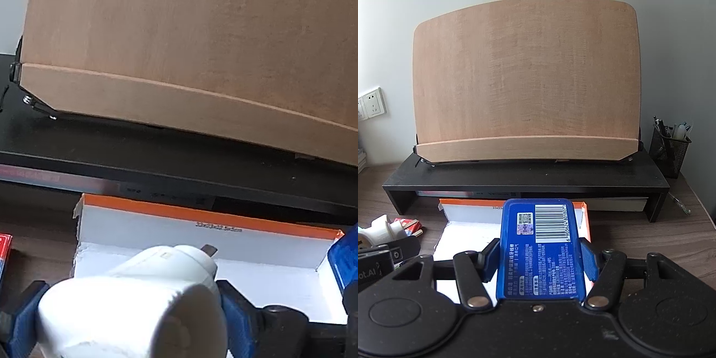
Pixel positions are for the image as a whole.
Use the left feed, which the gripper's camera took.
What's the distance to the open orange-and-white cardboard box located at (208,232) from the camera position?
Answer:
approximately 31.8 cm
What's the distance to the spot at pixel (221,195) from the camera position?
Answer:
approximately 30.4 cm
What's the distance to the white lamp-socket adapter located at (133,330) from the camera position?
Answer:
approximately 9.0 cm
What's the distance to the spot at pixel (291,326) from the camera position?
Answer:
approximately 9.2 cm
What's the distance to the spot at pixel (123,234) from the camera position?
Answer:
approximately 31.0 cm
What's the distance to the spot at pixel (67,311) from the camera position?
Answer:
approximately 10.2 cm
